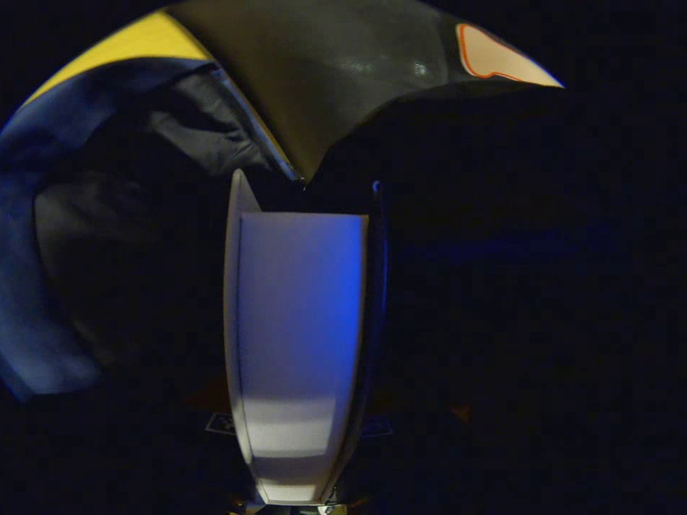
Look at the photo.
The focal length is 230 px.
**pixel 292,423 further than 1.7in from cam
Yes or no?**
yes

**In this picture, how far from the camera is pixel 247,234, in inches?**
2.3in

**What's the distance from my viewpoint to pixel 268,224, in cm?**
6.0cm

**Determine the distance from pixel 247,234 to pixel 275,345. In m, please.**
0.036m

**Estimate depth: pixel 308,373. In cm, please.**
6.0cm

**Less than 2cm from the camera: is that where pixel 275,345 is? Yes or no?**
no

